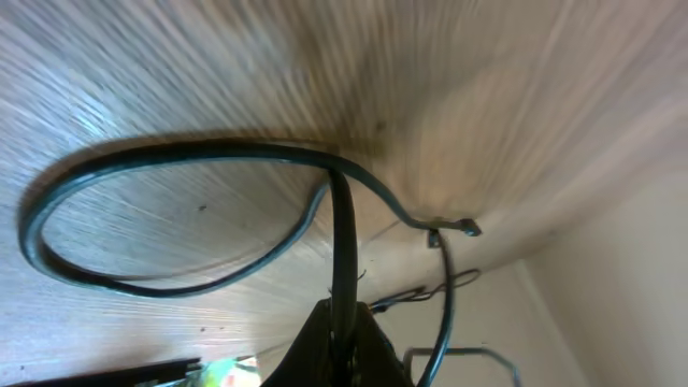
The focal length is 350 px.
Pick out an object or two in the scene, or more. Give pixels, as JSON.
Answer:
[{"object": "cable", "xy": [378, 188]}]

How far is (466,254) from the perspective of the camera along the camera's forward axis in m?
0.49

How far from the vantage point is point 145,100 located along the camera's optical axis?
0.275 feet

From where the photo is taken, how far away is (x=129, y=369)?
456mm

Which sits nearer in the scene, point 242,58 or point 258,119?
point 242,58

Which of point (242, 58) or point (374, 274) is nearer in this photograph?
point (242, 58)

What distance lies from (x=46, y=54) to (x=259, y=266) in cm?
16.9

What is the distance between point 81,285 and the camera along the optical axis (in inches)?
6.32

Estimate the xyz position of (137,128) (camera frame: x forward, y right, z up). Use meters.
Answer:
(0.091, -0.055, 0.017)

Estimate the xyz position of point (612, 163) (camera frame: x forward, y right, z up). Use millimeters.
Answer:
(296, 229, 26)

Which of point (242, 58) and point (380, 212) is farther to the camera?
point (380, 212)

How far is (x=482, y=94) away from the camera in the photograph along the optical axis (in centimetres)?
13.1

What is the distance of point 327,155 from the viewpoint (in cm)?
12.9

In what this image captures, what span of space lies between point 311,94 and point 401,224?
0.17 metres

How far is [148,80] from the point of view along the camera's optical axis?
79 millimetres

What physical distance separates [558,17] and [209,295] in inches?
10.03

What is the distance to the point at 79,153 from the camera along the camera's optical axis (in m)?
0.09

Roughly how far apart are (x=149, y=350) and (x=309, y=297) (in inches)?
7.25
